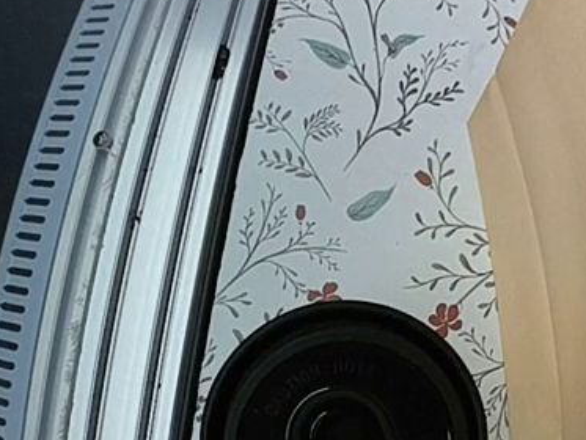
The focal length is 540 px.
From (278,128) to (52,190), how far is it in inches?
5.50

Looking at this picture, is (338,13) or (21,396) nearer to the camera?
(21,396)

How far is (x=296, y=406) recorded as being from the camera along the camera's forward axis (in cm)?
14.2

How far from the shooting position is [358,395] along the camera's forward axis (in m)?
0.141

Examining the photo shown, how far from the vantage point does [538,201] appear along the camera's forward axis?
20.8cm

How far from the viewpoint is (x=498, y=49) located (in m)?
0.311

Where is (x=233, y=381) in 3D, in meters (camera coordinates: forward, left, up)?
(0.151, 0.018, -0.047)

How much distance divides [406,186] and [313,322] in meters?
0.152

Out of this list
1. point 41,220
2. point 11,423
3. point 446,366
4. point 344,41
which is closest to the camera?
point 446,366

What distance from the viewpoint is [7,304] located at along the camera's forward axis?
0.281 m

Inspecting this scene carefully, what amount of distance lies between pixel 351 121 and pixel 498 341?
0.145m

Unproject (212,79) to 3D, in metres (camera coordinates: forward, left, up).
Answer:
(0.315, 0.048, 0.085)

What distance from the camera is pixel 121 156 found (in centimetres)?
30.3

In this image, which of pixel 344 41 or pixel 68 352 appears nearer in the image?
pixel 68 352

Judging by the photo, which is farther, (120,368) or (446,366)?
(120,368)

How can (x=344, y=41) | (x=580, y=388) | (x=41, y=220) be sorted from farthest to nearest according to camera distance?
(x=344, y=41)
(x=41, y=220)
(x=580, y=388)

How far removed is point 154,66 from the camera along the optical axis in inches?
12.61

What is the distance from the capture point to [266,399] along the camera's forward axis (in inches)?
5.66

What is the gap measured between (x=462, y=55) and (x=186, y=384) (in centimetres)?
25.0

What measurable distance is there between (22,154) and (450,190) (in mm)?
259

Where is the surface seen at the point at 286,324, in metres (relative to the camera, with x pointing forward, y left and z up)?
(0.156, 0.002, -0.031)

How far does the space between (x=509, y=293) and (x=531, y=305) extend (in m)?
0.028

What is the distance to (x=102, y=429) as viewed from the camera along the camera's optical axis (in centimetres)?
25.7
